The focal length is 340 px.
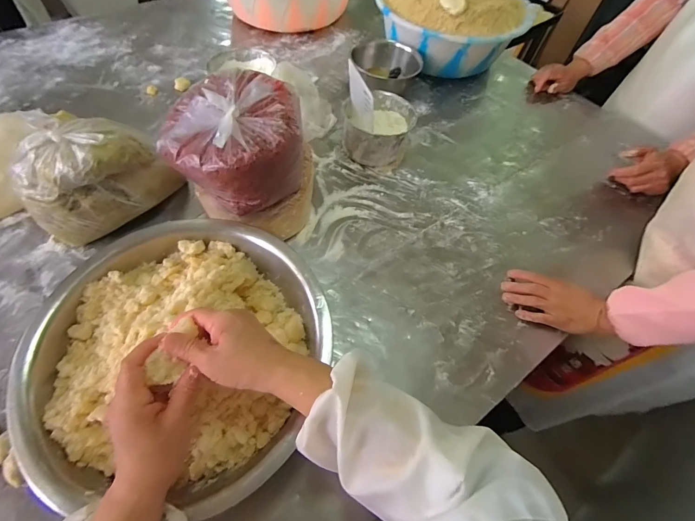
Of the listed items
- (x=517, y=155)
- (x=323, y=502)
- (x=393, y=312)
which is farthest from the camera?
(x=517, y=155)

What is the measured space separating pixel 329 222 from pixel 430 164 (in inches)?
11.37

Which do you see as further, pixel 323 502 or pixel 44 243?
pixel 44 243

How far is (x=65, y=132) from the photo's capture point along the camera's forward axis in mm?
486

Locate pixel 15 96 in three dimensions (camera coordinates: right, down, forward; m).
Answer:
(-0.796, -0.393, 0.764)

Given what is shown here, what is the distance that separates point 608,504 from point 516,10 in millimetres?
1504

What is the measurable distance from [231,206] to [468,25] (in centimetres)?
73.1

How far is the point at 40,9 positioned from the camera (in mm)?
1341

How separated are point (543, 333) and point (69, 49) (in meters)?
1.308

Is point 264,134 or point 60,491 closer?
point 60,491

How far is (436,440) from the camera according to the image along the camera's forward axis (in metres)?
0.310

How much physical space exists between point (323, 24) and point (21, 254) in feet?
3.163

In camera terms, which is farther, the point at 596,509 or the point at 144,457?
the point at 596,509

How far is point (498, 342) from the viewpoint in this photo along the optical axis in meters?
0.560

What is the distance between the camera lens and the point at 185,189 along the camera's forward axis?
67.0cm

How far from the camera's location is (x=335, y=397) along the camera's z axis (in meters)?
0.291

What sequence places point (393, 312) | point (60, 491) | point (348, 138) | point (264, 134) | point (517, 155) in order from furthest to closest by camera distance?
1. point (517, 155)
2. point (348, 138)
3. point (393, 312)
4. point (264, 134)
5. point (60, 491)

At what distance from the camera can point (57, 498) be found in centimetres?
32.9

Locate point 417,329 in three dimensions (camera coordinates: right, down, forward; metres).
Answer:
(0.112, 0.112, 0.560)

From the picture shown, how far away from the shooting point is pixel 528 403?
94.3cm

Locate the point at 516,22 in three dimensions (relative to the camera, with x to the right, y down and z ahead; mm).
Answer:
(419, -595, 863)

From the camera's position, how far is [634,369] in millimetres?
706

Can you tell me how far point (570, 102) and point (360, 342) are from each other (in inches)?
35.12
